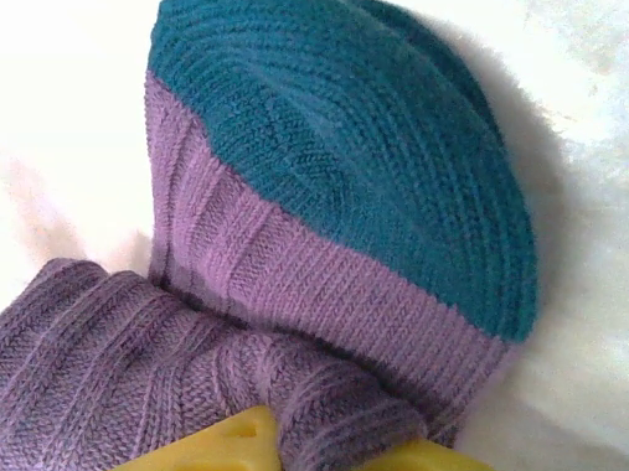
Give the depth of the spot at pixel (288, 71) relative to the camera. In centimetres, please. Roughly is fine.

About 6 cm

If I drew a straight line from the spot at pixel (130, 177) to the spot at pixel (27, 382), how long would it be? In centimetres, please. Roughly is fine.

About 6 cm

How far from the camera would you say the spot at pixel (330, 229) is? In centimetres, please. Roughly is fine.

About 8 cm

Does the spot at pixel (225, 112) lie beyond 10 cm of the camera? Write 1 for yes and 0 for no.

0

Figure out whether the spot at pixel (130, 177) or the spot at pixel (374, 260) is nearer the camera.

The spot at pixel (374, 260)

How far is the spot at pixel (479, 172) from me, looking through this camera? In centimetres, please. Roughly is fine.

About 6 cm

